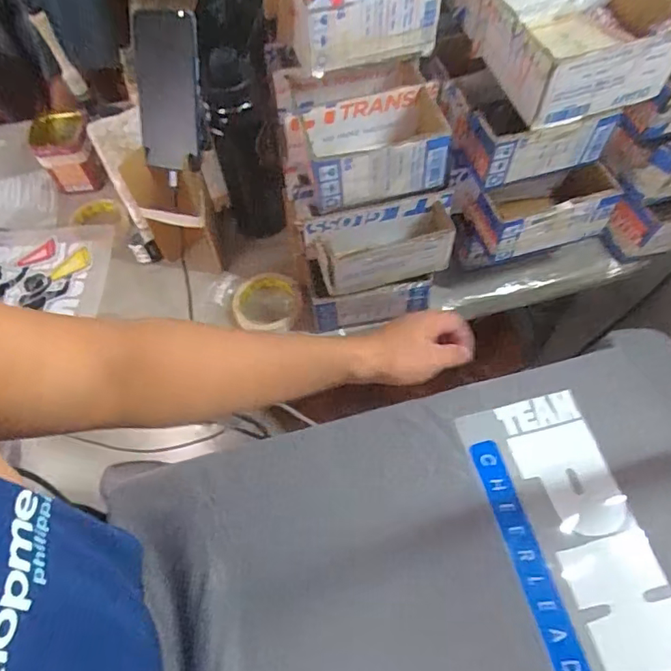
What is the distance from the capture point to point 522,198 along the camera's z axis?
2.280ft

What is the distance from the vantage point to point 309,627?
0.421m

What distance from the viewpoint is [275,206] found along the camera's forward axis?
76.2 centimetres

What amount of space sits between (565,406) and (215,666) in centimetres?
38.6

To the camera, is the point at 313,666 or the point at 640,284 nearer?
the point at 313,666

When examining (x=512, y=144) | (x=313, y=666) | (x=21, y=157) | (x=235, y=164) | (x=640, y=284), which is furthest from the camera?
(x=21, y=157)

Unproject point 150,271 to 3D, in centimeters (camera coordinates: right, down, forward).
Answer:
(-28.8, -10.0, 80.1)

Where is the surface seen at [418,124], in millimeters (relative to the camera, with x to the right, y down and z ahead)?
(103, -262, 638)

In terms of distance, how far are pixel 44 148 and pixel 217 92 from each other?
0.401 m

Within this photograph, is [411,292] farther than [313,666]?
Yes

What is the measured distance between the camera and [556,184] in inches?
26.64

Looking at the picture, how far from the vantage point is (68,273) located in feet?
2.599

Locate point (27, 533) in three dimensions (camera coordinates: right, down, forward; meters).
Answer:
(-0.145, 0.093, 0.242)

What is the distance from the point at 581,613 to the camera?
0.414m

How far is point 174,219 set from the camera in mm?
675

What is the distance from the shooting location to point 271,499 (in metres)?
0.468

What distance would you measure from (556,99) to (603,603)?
0.466m

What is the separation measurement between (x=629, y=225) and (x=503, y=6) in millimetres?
356

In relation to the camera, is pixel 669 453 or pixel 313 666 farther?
pixel 669 453

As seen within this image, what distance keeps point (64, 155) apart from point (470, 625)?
859 millimetres

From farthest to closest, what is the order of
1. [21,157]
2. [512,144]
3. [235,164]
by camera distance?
[21,157]
[235,164]
[512,144]

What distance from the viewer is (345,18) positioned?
1.788ft

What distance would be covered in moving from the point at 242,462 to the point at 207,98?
1.367ft
